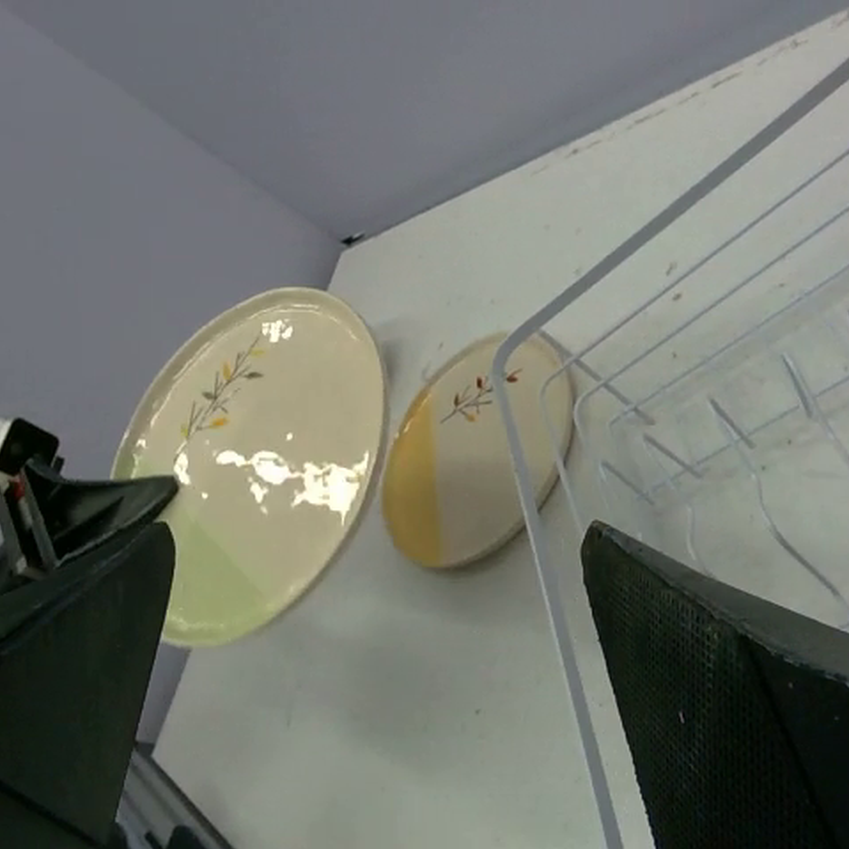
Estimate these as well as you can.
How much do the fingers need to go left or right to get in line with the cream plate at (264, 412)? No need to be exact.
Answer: 6 cm to the left
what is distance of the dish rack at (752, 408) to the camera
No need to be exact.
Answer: around 40 cm
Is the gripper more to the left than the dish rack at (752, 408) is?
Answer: yep
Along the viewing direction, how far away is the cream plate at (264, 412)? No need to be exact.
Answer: around 36 cm
